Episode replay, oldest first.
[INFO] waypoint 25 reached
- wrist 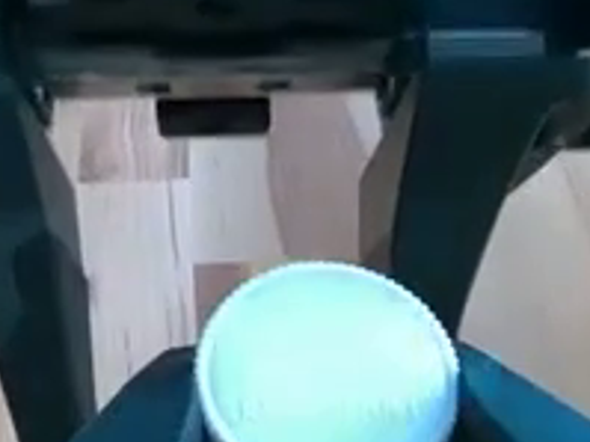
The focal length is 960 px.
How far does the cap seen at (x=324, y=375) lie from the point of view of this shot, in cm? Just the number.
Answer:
9.6
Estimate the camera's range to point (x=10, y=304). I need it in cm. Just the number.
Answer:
16.2
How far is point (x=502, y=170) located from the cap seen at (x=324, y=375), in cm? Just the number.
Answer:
8.0
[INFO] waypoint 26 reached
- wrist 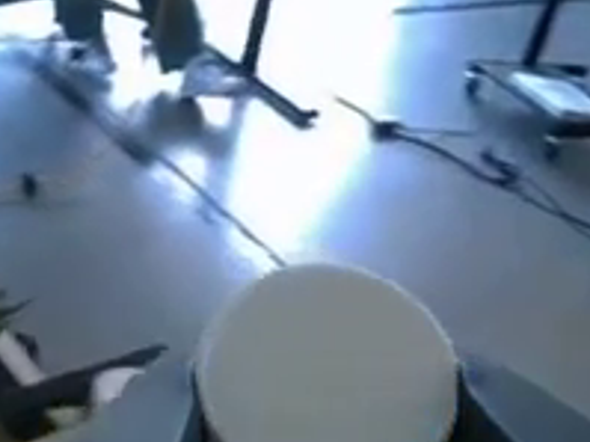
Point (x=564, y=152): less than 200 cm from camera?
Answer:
No.
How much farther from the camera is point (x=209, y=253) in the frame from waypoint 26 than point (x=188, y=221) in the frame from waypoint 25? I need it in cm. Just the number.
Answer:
204.7
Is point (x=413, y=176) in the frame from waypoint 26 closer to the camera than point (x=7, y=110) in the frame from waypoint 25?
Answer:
No.
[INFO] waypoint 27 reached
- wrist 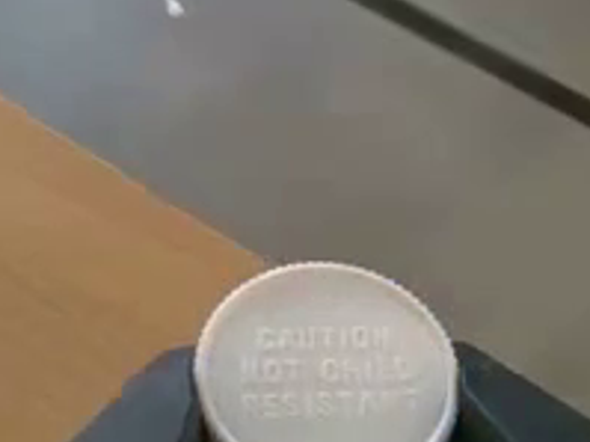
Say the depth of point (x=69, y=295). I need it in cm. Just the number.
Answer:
19.9
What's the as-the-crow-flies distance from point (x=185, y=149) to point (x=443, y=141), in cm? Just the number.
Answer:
43.6
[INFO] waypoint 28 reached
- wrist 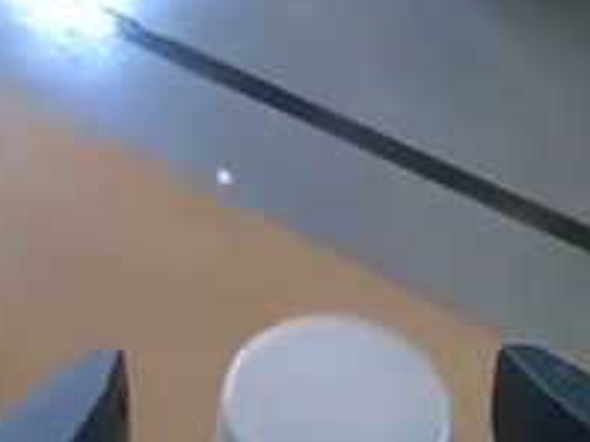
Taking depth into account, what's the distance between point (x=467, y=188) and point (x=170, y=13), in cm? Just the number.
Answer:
80.4
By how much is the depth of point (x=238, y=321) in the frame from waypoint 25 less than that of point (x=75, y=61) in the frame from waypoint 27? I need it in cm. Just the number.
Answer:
146.7
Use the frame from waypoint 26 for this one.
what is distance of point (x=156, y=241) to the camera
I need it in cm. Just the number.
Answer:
240.2
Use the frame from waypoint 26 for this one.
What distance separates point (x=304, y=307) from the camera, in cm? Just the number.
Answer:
9.9
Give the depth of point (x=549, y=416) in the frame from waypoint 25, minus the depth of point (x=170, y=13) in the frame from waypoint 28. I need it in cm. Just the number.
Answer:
-207.5
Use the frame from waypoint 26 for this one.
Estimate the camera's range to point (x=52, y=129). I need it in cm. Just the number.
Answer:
278.6
